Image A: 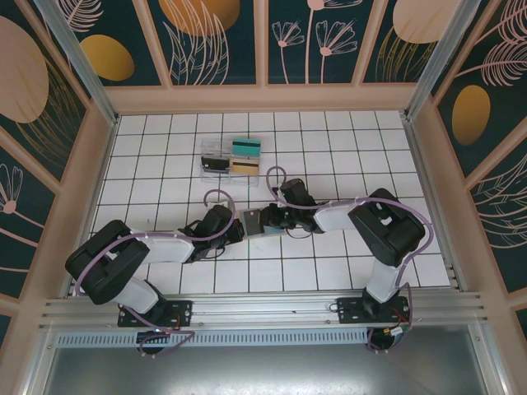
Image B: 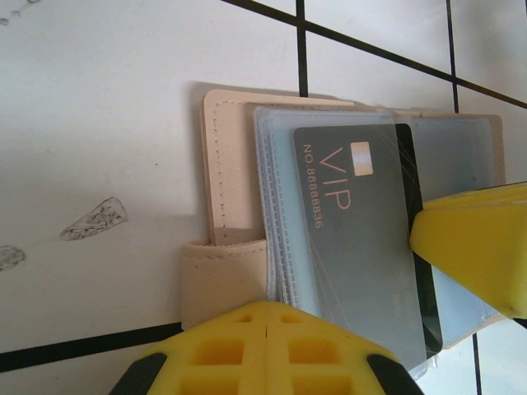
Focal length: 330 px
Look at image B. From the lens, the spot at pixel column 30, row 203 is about seventy-two millimetres away.
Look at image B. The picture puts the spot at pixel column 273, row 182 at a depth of ninety-three millimetres.
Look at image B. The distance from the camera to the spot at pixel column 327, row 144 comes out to one hundred two millimetres.
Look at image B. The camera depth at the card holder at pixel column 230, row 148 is ninety-eight millimetres.
